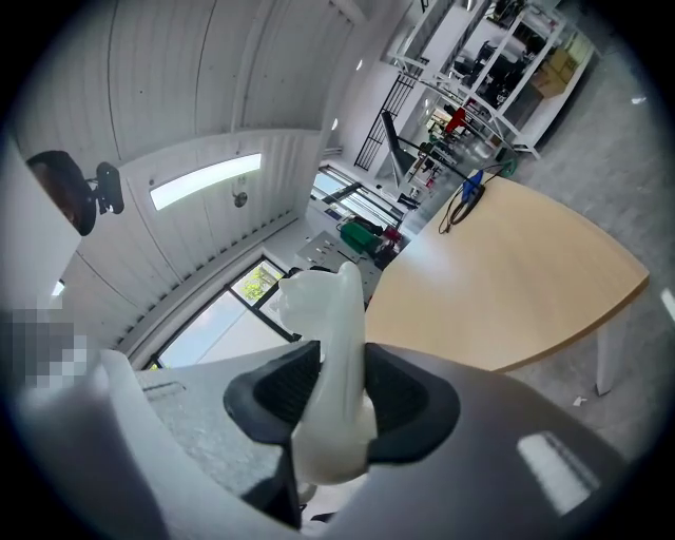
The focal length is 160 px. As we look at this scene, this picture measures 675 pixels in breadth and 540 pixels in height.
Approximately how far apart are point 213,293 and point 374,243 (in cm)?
308.4

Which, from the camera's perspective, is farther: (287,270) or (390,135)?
(287,270)

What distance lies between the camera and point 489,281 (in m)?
0.264

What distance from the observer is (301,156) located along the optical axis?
2.319m

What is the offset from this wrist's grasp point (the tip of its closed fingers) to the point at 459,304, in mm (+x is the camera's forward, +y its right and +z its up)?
(212, 276, -39)

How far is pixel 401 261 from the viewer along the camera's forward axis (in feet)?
3.370

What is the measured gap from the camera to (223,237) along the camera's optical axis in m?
1.990

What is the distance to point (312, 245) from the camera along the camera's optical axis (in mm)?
2495

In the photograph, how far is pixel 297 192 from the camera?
291.9 cm

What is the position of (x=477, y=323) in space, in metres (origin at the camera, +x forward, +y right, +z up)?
(0.239, 0.251, -0.110)

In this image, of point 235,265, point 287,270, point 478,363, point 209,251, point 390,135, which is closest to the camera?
point 478,363

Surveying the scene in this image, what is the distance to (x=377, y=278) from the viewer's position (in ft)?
8.405

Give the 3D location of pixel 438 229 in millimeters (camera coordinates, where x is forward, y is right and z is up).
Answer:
(728, 477, 178)

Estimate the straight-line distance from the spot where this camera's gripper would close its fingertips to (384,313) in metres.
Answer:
0.671

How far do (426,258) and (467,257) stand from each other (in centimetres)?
27.8

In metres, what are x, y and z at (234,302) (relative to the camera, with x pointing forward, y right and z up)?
(2.217, -1.724, -0.596)

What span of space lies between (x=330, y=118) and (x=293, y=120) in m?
0.578

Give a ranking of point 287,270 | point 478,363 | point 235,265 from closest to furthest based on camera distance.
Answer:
1. point 478,363
2. point 235,265
3. point 287,270

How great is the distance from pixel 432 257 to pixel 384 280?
1.717 feet

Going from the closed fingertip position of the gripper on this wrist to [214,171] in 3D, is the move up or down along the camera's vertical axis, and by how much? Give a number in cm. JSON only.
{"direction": "up", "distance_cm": 83.8}

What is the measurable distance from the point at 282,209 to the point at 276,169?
930 millimetres

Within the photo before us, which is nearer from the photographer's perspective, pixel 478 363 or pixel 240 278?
pixel 478 363

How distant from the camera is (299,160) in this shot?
2366 mm

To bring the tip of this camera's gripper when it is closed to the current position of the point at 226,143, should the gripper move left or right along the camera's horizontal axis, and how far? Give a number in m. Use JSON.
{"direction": "left", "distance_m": 1.172}

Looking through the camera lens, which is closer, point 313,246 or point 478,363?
point 478,363

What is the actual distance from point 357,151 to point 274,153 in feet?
15.338

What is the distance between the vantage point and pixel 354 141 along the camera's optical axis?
16.681ft
